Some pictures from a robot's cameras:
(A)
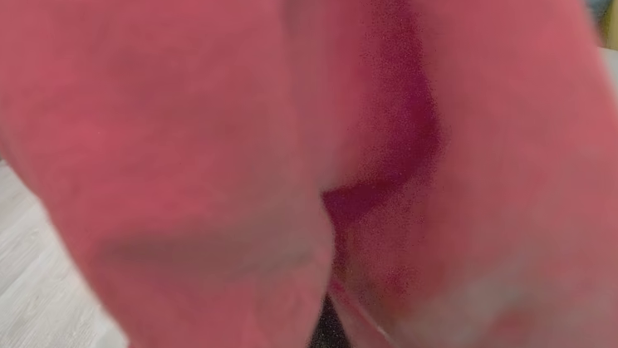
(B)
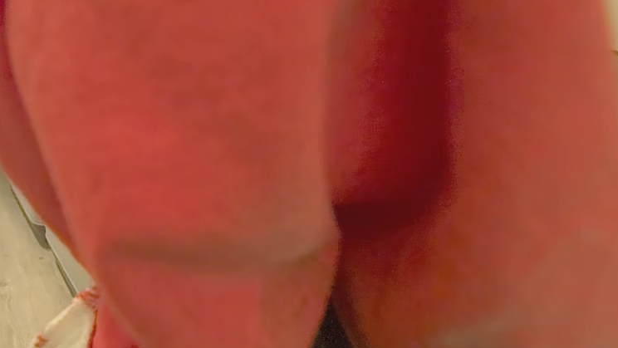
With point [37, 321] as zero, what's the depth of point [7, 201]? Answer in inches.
Around 34.4 inches deeper.
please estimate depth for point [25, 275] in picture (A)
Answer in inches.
The camera is 37.2 inches from point [25, 275] in picture (A).
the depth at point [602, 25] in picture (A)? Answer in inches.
Looks like 57.5 inches.
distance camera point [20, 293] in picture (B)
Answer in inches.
47.8 inches from the camera.
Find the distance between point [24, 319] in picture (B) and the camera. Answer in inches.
Roughly 42.8 inches.
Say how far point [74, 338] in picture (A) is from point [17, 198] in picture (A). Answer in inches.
30.7 inches or so.
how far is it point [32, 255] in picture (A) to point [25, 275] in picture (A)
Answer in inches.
That's roughly 3.3 inches.
